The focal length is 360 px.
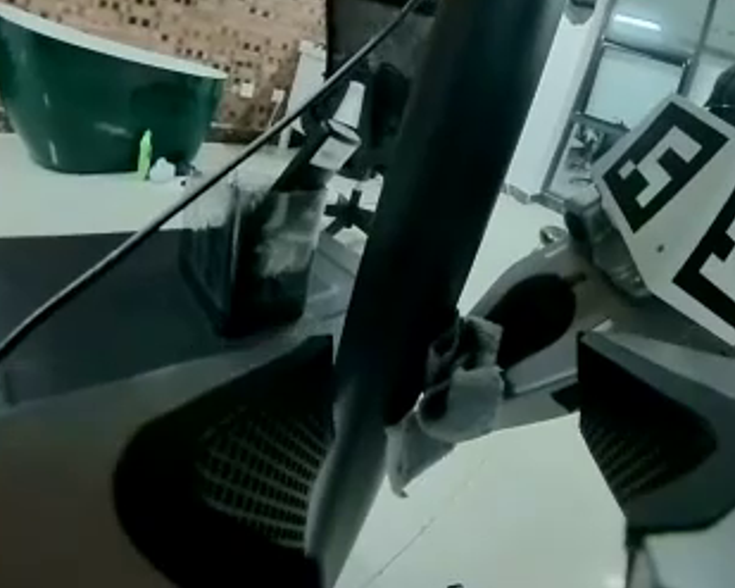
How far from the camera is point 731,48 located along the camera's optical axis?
61.09 inches

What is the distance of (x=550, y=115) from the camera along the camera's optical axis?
2.792 meters

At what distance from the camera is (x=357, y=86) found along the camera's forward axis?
1125mm

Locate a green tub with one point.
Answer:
(91,91)

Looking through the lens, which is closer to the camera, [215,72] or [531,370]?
[531,370]

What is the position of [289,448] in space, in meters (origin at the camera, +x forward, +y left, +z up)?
(0.089, 0.019, -0.036)

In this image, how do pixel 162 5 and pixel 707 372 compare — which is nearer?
pixel 707 372

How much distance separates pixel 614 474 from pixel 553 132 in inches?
140.17

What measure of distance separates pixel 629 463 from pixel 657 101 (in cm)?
368.6

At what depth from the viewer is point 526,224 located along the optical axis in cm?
273.1

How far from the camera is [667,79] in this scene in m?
2.068

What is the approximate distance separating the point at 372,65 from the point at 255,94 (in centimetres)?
156.1

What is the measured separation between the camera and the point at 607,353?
0.073m

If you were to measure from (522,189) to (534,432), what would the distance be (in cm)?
283.8

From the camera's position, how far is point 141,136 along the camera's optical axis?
157.5 cm

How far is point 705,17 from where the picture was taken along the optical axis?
5.193 ft

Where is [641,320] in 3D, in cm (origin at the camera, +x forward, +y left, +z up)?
(11.9, -10.3, -1.7)

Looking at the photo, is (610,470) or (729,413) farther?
(610,470)
